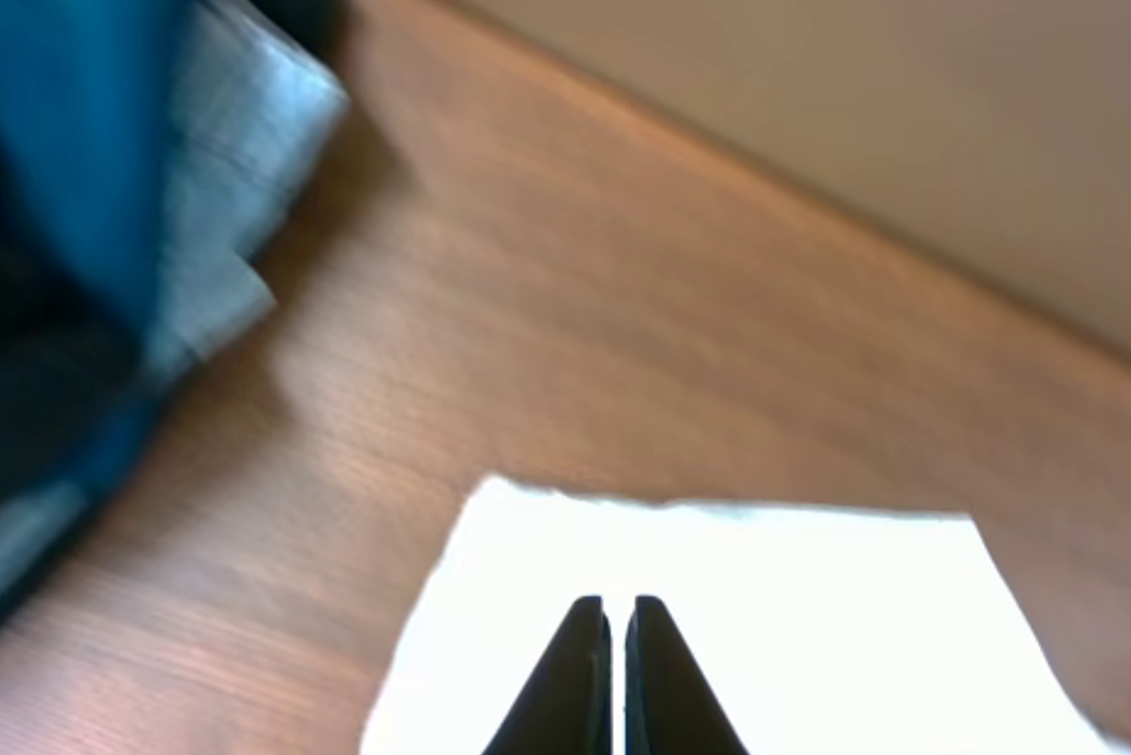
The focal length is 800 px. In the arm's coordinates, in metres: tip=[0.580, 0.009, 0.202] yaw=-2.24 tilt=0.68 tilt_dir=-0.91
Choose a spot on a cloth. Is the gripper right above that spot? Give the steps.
Cloth: at (846, 609)
Where the gripper would land: (518, 554)
Error right in the picture ~ 0.131 m
Error up in the picture ~ -0.022 m
Picture right, in the arm's axes = (cos(yaw), sin(yaw)) = (cos(-2.24), sin(-2.24)) = (-0.620, -0.784)
Picture up, in the arm's axes = (-sin(yaw), cos(yaw)) = (0.784, -0.620)
Move = error right * picture right + error up * picture up = 0.131 * (-0.620, -0.784) + (-0.022) * (0.784, -0.620) = (-0.098, -0.089) m
New position = tip + move = (0.580, 0.009) + (-0.098, -0.089) = (0.482, -0.080) m
Distance to move = sqrt((-0.098)**2 + (-0.089)**2) = 0.132 m
Lined up (within 0.02 m)? 0.132 >= 0.02, so no
